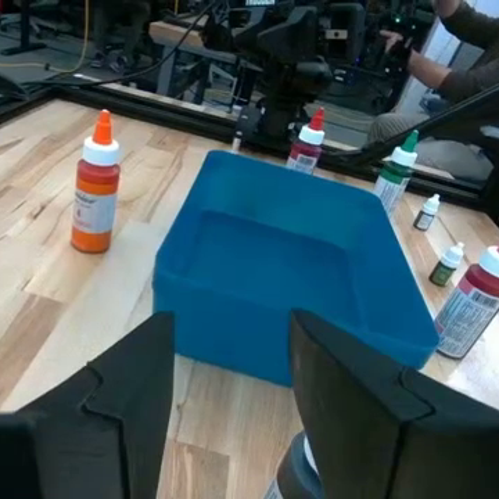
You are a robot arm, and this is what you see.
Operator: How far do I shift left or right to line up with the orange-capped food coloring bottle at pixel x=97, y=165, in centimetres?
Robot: Left 8.7 cm.
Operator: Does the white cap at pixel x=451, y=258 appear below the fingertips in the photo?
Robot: No.
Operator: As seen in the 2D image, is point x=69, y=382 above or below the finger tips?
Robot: Below.
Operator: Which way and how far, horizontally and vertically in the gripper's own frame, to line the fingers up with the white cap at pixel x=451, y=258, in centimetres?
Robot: Right 25.8 cm; down 10.9 cm.
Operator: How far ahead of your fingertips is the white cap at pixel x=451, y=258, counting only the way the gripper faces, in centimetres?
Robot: 34.3 cm.
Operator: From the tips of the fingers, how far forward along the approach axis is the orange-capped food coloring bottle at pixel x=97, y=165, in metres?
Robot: 0.257 m.
